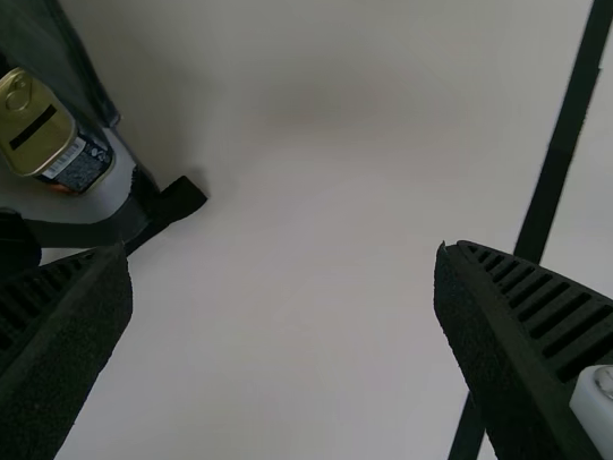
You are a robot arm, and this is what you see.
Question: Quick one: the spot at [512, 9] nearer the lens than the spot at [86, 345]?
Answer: no

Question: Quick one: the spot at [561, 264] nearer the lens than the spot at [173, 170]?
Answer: yes

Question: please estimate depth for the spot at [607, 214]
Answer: 0.308m

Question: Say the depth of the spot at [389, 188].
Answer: 0.334m

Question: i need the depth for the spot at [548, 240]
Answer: 0.311m

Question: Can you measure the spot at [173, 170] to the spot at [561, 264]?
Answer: 0.300m

